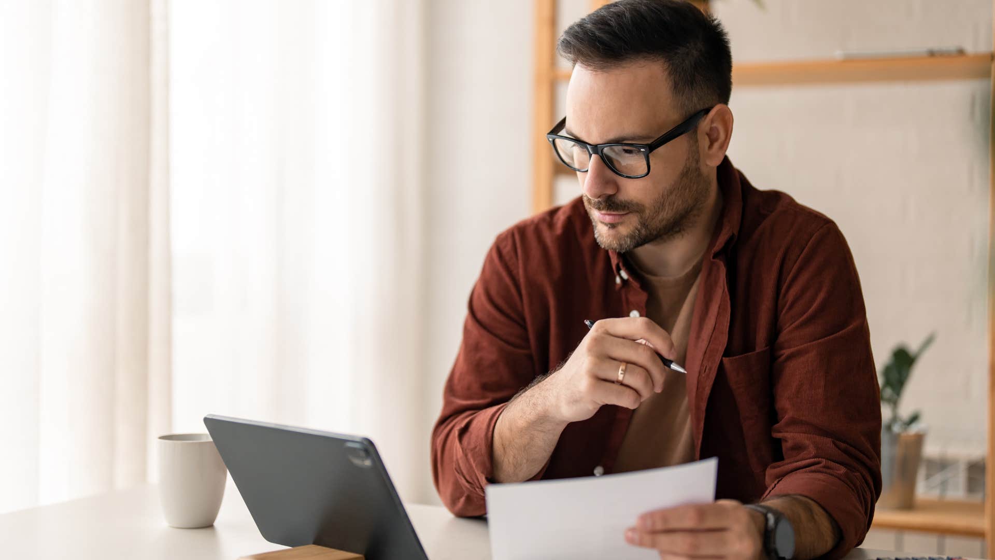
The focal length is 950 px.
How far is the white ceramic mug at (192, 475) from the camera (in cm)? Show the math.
Opposite edges: (192, 433), (192, 529)
Physical size ≈ 11.4 cm
Size in the image = 529 − 433 = 96 px
Depth = focal length × physical size / size in the image = 950 × 11.4 / 96 = 112.8 cm
